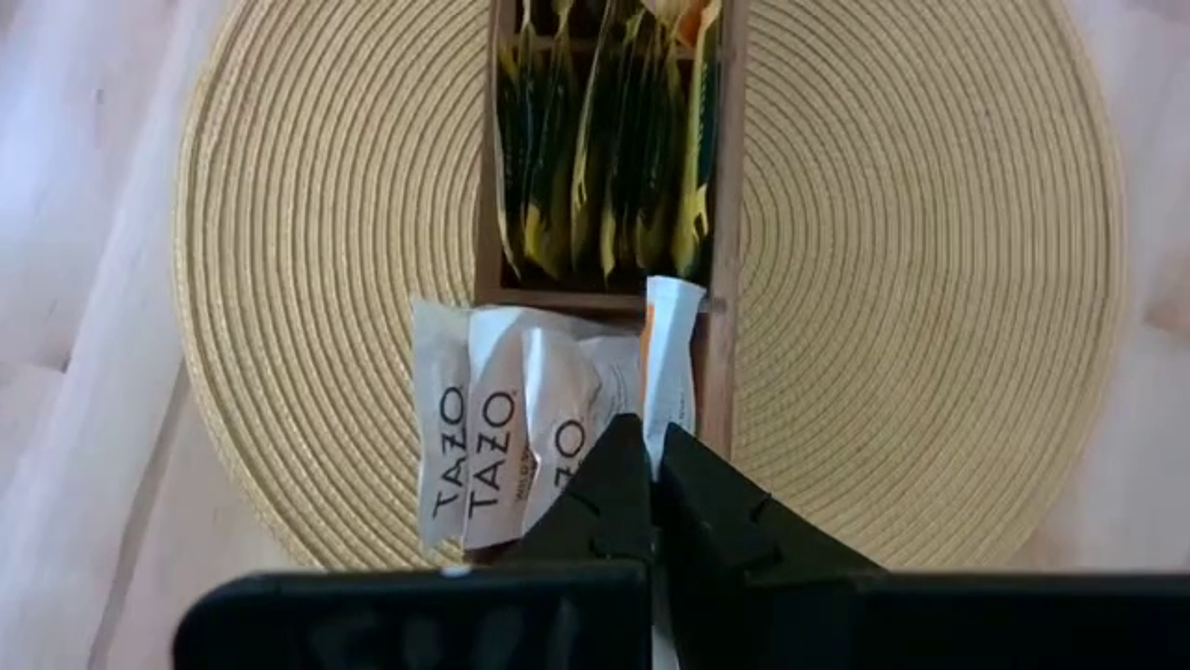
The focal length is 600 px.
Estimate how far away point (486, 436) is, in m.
0.160
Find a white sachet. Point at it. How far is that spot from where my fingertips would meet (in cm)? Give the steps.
Where the fingertips would meet: at (656, 446), depth ≈ 11.0 cm
White sachet: at (439, 322), depth ≈ 15.5 cm
Forward = object depth − fingertip depth = 15.5 − 11.0 = 4.5 cm
Right of the fingertips ≈ -5.2 cm
Down from the fingertips ≈ -2.4 cm
Straight-line distance = √(forward² + right² + down²) = √(4.5² + (-5.2)² + (-2.4)²) = 7.3 cm
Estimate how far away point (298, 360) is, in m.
0.223
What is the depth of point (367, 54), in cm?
22.4
